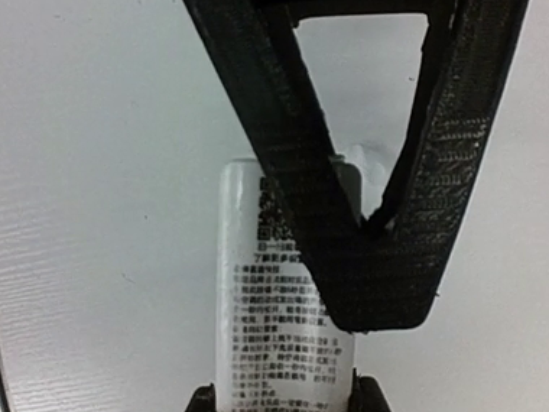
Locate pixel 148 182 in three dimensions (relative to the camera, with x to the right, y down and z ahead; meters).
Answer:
(-0.080, -0.014, 0.307)

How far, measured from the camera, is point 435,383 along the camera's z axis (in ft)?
1.038

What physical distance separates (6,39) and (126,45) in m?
0.090

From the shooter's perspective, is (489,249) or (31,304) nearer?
(31,304)

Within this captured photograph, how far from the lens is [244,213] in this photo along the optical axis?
0.086 meters

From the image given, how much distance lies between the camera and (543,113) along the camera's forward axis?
423 millimetres

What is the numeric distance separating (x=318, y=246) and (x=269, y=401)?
0.030m

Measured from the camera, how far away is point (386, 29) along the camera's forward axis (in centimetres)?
39.7

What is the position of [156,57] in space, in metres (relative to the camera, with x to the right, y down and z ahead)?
(-0.084, -0.104, 0.334)

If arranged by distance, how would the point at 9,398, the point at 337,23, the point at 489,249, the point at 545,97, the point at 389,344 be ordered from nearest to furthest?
the point at 9,398 < the point at 389,344 < the point at 489,249 < the point at 337,23 < the point at 545,97

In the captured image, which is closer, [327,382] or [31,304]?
[327,382]

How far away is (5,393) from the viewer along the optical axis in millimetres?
247

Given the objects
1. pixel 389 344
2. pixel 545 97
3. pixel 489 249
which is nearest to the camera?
pixel 389 344

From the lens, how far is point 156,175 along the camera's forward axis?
31.0cm

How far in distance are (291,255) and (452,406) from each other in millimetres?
292

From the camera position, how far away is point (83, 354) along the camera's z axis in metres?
0.266

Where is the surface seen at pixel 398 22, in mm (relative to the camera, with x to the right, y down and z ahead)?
(108, -159, 403)

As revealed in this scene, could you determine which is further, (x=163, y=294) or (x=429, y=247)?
(x=163, y=294)

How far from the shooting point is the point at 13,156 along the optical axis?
0.287 meters

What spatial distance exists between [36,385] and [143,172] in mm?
147

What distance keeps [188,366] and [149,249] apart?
74mm

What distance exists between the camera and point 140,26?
1.108 feet

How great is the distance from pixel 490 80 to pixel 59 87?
307 millimetres
